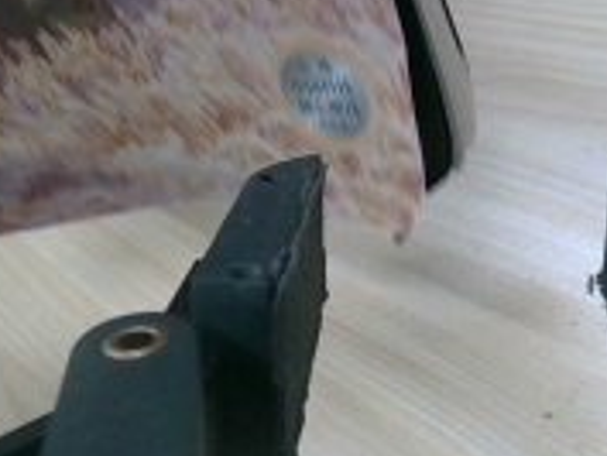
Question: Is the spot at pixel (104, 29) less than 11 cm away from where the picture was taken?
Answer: No

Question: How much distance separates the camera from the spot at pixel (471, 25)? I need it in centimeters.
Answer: Approx. 30.9 cm

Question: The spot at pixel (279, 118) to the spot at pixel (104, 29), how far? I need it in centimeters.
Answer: Approx. 4.9 cm

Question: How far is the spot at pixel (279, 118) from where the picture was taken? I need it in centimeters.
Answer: Approx. 18.6 cm

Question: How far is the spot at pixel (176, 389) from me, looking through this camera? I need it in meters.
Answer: Approx. 0.066 m

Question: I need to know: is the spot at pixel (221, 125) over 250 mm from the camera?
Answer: No

